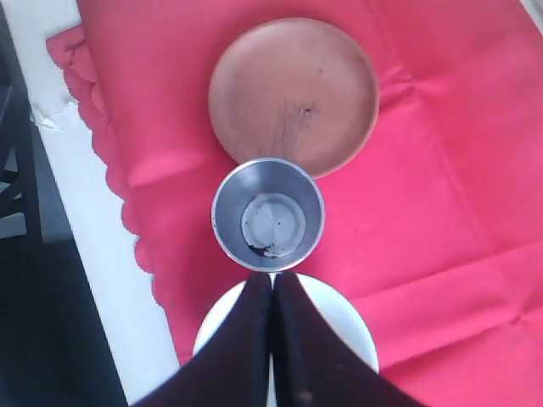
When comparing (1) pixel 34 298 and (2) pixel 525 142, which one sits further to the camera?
(1) pixel 34 298

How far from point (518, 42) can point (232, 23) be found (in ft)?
0.848

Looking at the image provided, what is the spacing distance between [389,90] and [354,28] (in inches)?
2.68

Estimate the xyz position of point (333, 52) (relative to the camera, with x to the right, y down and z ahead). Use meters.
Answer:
(0.058, -0.122, 0.380)

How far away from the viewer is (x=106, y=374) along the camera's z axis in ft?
1.243

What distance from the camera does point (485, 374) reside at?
1.077ft

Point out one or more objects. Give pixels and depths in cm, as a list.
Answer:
- steel cup (269, 214): 36.5 cm
- bowl (347, 329): 30.7 cm
- red cloth (441, 213): 35.3 cm

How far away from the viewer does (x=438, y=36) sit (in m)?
0.380

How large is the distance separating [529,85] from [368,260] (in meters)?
0.207

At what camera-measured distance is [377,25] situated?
15.23 inches

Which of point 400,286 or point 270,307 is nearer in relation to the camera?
point 270,307

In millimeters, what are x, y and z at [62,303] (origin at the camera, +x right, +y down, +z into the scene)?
(-198, 111, 404)

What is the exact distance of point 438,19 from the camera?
0.383 metres

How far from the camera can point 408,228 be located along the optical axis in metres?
0.353

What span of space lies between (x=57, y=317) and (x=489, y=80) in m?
0.452

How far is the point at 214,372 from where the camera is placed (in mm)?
70

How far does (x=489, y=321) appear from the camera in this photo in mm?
335

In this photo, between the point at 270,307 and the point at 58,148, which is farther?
the point at 58,148
